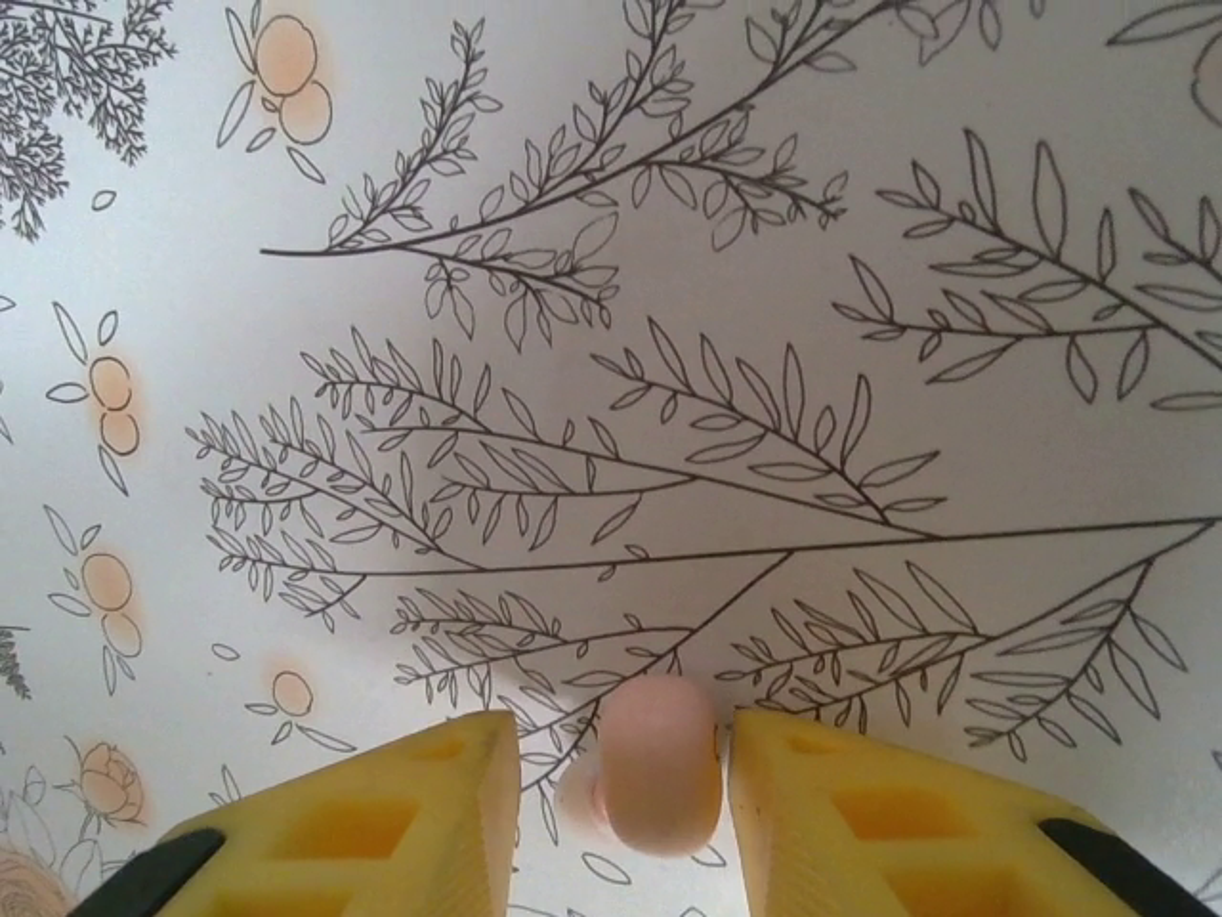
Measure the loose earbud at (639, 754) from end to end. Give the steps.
Real span ≈ 2.2 cm
Endpoints: (639, 677), (639, 851)
Apparent span = 851 − 677 = 174 px
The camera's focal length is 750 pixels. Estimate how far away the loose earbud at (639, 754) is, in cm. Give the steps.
Distance from the camera = focal length × real span ÷ apparent span = 750 × 2.2 ÷ 174 = 9.5 cm
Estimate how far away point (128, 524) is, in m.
0.127
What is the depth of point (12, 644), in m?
0.147
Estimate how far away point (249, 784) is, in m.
0.130
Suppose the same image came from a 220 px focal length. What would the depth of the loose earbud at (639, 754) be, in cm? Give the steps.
Distance from the camera = focal length × real span ÷ apparent span = 220 × 2.2 ÷ 174 = 2.8 cm
